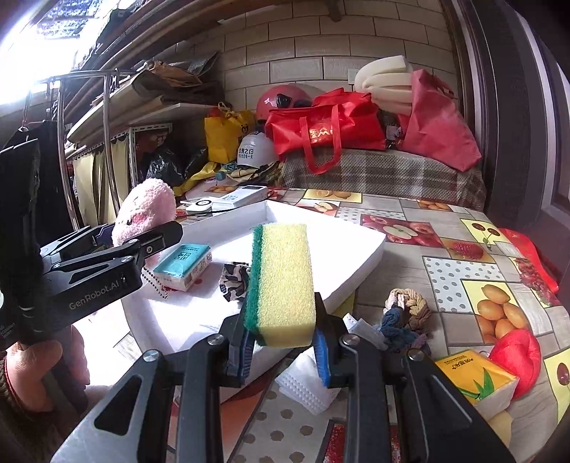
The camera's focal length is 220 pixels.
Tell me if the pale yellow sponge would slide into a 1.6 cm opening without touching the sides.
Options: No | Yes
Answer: No
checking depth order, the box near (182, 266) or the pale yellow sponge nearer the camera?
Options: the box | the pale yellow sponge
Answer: the pale yellow sponge
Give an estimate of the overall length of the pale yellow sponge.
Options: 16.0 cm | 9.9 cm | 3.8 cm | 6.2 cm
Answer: 6.2 cm
